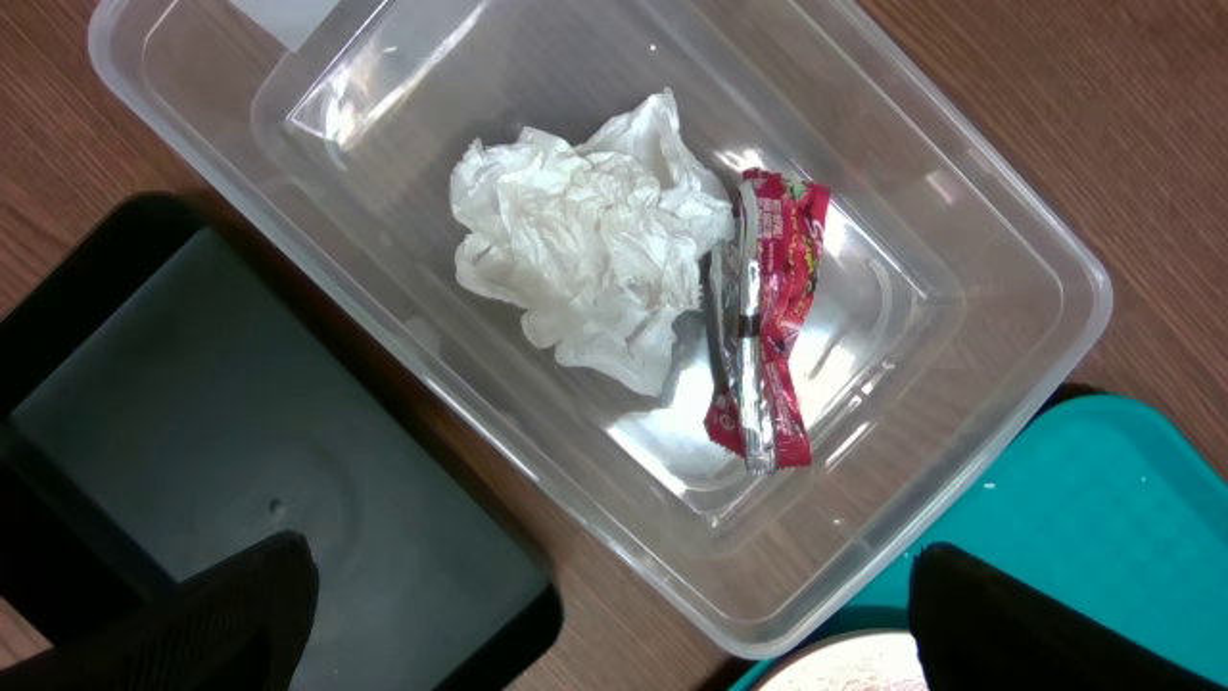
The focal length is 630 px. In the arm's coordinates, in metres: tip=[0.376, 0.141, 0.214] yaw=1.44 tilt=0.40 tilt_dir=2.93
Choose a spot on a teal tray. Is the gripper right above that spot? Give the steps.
Teal tray: pixel (1094, 509)
Where the gripper would land: (600, 388)
Error right in the image ≈ 0.259 m
Error up in the image ≈ -0.063 m
Image right, in the arm's axes = (cos(yaw), sin(yaw)) = (cos(1.44), sin(1.44)) = (0.130, 0.991)
Image up, in the arm's axes = (-sin(yaw), cos(yaw)) = (-0.991, 0.130)
Move = error right × image right + error up × image up = 0.259 × (0.130, 0.991) + (-0.063) × (-0.991, 0.130) = (0.096, 0.248) m
Goal = tip + move = (0.376, 0.141) + (0.096, 0.248) = (0.472, 0.389) m
Distance to move = √(0.096² + 0.248²) = 0.266 m
Lined up (within 0.02 m)? 0.266 ≥ 0.02, so no
